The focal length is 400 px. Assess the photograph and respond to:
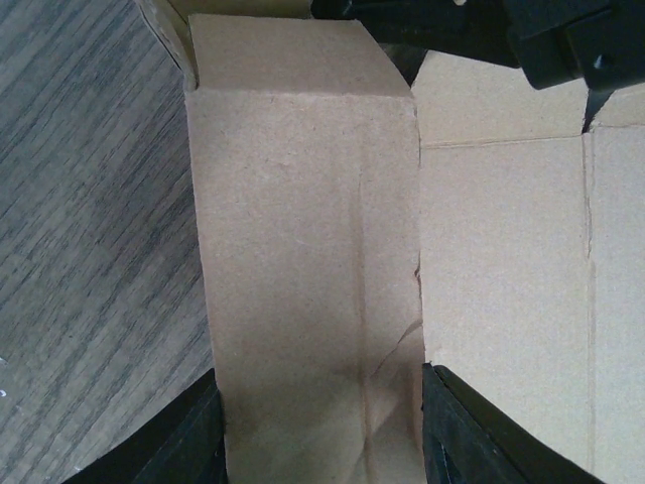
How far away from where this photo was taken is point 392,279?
0.08 metres

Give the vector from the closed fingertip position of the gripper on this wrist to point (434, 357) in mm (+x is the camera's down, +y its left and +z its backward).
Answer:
(15, -47, -79)

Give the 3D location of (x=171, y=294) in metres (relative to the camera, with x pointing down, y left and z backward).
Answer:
(0.021, 0.065, -0.165)

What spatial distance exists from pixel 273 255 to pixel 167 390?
124mm

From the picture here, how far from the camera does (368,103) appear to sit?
7.8 centimetres

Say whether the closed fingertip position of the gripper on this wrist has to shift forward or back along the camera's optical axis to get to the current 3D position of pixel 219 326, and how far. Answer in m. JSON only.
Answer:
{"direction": "back", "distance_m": 0.019}

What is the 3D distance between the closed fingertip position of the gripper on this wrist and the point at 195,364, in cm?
9.5

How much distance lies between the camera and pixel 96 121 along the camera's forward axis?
0.512 feet

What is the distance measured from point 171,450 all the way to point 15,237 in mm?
148

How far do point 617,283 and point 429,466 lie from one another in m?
0.15

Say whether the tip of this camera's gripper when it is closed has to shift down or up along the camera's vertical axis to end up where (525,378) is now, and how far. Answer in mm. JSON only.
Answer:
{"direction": "down", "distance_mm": 26}

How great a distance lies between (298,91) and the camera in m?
0.08

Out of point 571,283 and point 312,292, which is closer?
point 312,292

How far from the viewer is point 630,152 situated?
172 millimetres

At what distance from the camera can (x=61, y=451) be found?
0.17 m

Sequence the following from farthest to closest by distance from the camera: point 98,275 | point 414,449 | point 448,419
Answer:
point 98,275 → point 414,449 → point 448,419

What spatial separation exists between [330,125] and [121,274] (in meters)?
0.13

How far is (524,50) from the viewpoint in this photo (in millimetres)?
83

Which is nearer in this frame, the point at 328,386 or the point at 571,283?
the point at 328,386

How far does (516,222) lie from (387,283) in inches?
4.47

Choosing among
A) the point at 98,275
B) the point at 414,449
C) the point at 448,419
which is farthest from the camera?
the point at 98,275

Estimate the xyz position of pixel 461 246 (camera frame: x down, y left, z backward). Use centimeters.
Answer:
(0.0, -5.8, -16.9)

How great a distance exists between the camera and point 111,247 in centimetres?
16.1

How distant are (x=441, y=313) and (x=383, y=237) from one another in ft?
0.34

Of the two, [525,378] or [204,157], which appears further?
[525,378]

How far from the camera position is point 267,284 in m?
0.08

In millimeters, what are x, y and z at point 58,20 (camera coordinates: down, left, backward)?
(-87, 104, -152)
